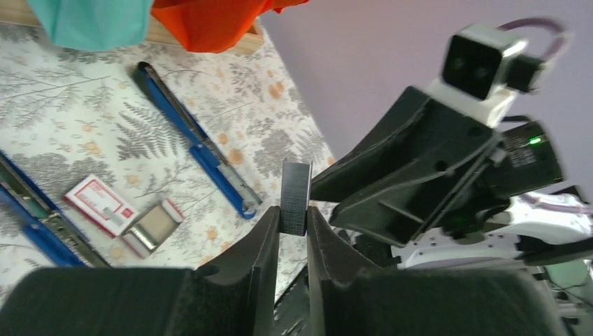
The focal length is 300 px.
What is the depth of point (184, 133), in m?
0.455
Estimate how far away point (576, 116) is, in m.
0.617
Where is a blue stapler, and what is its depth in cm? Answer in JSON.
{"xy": [243, 199], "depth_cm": 50.0}
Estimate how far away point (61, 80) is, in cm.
36.1
